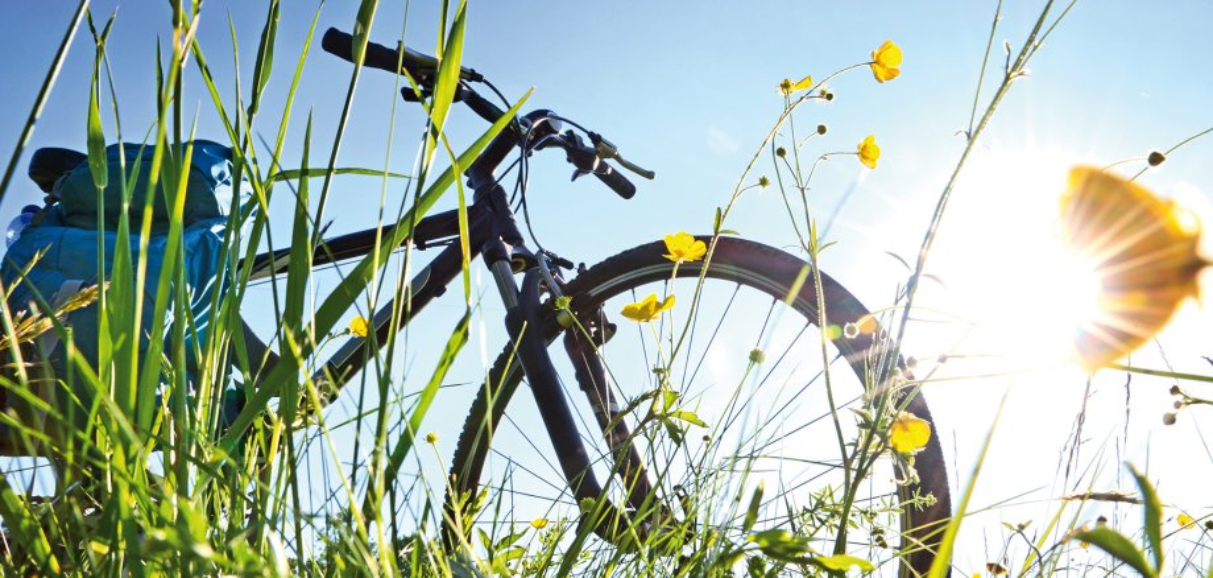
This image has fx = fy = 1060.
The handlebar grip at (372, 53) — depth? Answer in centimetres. 138.1 cm from the camera.
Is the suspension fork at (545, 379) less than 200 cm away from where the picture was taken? Yep
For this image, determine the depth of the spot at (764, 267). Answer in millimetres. The depth is 1217 mm.
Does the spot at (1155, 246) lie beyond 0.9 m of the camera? Nope
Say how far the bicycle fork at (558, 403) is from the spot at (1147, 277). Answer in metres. ~0.810 m
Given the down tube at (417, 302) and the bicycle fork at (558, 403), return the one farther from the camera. The down tube is deeper.
